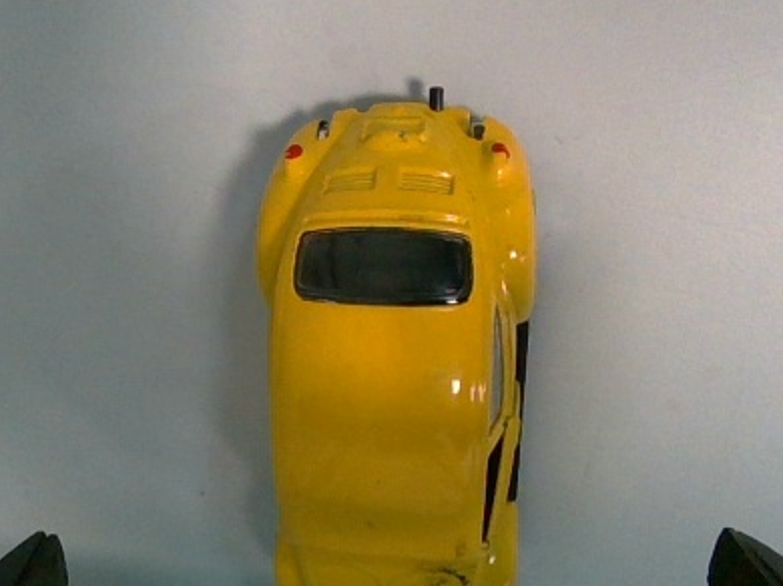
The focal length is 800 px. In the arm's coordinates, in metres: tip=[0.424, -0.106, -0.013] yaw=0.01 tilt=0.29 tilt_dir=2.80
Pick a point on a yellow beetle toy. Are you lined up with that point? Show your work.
Yellow beetle toy: pixel (402, 382)
Spot straight below the gripper: (393, 474)
Offset right in the picture: about 0.000 m
Offset up in the picture: about 0.014 m
Picture right, in the arm's axes = (cos(yaw), sin(yaw)) = (cos(0.01), sin(0.01)) = (1.000, 0.010)
Picture up, in the arm's axes = (-sin(yaw), cos(yaw)) = (-0.010, 1.000)
Move = offset right * picture right + offset up * picture up = 0.000 * (1.000, 0.010) + 0.014 * (-0.010, 1.000) = (0.000, 0.014) m
New position = tip + move = (0.424, -0.106) + (0.000, 0.014) = (0.424, -0.092) m
Length of the move = sqrt(0.000^2 + 0.014^2) = 0.014 m
Lined up (within 0.02 m)? 0.014 < 0.02, so yes
